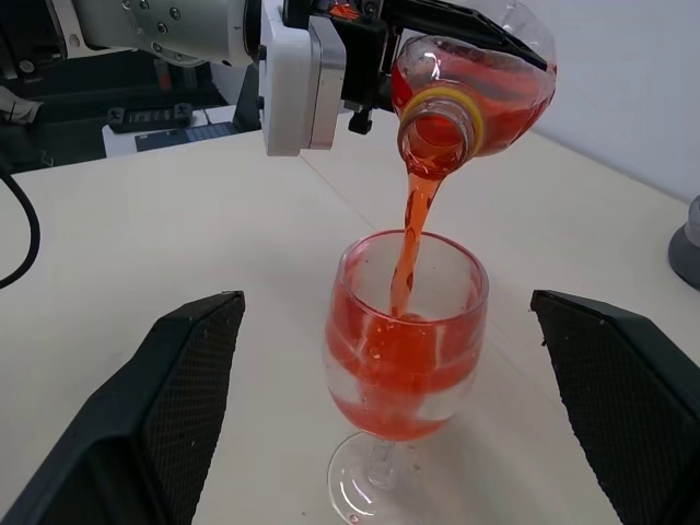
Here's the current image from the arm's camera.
* **more distant of the point at (667, 339) / the drink seen at (413, 236):** the drink seen at (413, 236)
* **larger camera distance the point at (335, 59) or the point at (388, 238):** the point at (388, 238)
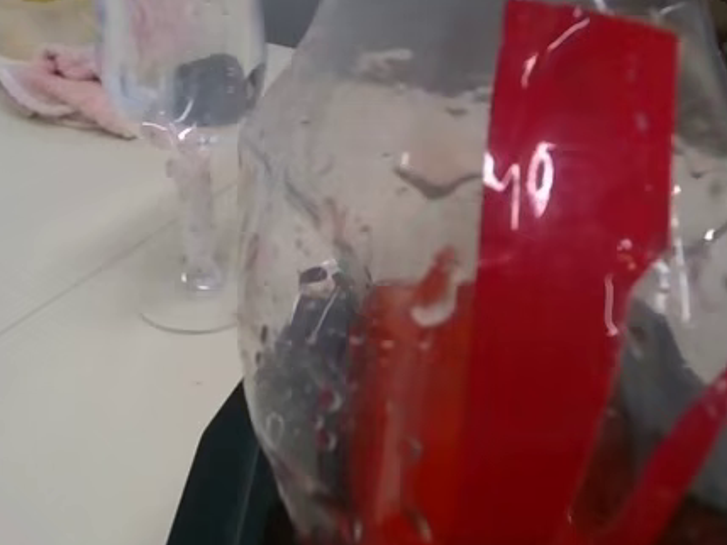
* **more distant of the point at (246, 51) / the pink cloth seen at (53, 87):** the pink cloth seen at (53, 87)
* **larger camera distance the point at (200, 114) or the point at (112, 149):** the point at (112, 149)
